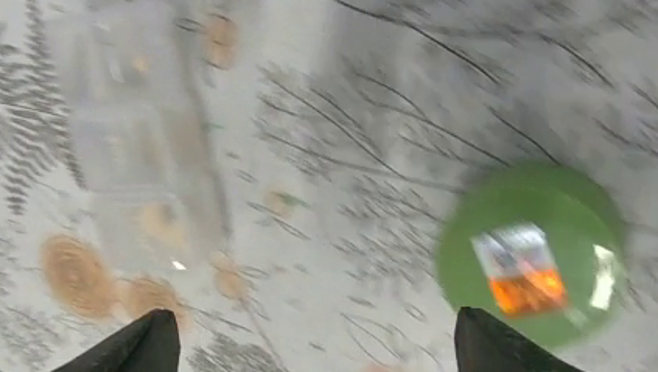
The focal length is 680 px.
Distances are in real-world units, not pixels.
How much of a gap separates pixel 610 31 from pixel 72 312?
0.24 metres

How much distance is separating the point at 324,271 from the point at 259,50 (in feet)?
0.25

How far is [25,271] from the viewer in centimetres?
29.8

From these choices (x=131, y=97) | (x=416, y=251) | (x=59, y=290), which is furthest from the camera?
(x=59, y=290)

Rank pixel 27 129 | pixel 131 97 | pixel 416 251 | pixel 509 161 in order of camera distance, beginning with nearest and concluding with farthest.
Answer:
pixel 509 161
pixel 416 251
pixel 131 97
pixel 27 129

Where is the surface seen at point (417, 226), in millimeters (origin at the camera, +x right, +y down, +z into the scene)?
(27, 13, 207)

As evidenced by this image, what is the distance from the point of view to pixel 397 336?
0.736 feet

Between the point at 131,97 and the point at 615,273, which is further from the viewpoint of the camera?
the point at 131,97

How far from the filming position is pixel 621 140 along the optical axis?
174 mm

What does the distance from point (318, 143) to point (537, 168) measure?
0.221ft

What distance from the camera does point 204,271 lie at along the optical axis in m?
0.25

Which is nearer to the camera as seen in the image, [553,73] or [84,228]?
[553,73]

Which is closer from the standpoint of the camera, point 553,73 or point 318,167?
point 553,73

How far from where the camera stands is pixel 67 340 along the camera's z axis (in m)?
0.30

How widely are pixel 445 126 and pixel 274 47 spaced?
2.25 inches

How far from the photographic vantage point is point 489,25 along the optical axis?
0.18 m

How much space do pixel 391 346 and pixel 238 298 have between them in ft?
0.20

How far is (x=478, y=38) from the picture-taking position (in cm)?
18.1

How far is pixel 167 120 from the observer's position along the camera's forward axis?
23.4cm

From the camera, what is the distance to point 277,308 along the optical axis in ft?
0.80

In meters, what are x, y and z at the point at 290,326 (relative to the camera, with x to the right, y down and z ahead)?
(-0.014, 0.051, 0.242)

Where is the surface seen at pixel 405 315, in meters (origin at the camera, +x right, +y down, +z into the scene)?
(0.025, 0.043, 0.220)

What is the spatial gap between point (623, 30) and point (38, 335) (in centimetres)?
27.7
